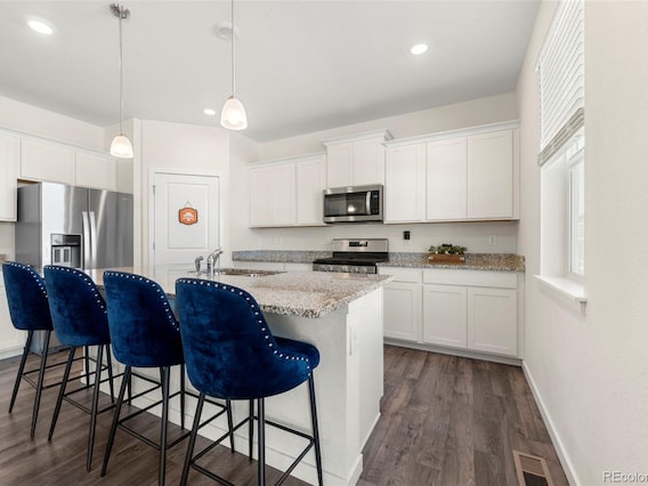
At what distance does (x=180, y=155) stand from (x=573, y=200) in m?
4.22

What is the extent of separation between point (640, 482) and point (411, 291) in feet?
7.83

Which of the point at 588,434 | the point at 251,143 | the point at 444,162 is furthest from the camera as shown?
the point at 251,143

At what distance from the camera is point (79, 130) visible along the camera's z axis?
391 cm

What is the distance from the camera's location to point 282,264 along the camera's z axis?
13.2 ft

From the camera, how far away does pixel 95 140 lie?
408 centimetres

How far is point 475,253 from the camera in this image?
352cm

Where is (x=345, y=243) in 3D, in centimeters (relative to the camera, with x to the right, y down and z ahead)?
(28, 1, 418)

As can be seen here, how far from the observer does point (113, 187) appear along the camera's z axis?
4.05 m

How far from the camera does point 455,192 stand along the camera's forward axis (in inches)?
131

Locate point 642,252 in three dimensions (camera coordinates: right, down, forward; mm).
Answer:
(907, 28, 916)

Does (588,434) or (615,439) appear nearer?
(615,439)

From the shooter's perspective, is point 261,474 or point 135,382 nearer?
point 261,474

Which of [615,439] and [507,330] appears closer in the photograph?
[615,439]

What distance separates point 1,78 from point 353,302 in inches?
159

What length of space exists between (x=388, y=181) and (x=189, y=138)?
9.07ft

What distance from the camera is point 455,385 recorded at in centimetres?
250

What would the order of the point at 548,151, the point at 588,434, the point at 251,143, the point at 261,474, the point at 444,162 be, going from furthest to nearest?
the point at 251,143 > the point at 444,162 > the point at 548,151 > the point at 588,434 > the point at 261,474

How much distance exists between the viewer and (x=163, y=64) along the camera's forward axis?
275 cm

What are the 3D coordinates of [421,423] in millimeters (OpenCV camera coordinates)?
(605, 1129, 1947)

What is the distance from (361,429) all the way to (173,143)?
160 inches

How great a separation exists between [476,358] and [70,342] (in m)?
3.27

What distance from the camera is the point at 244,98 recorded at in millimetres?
3437
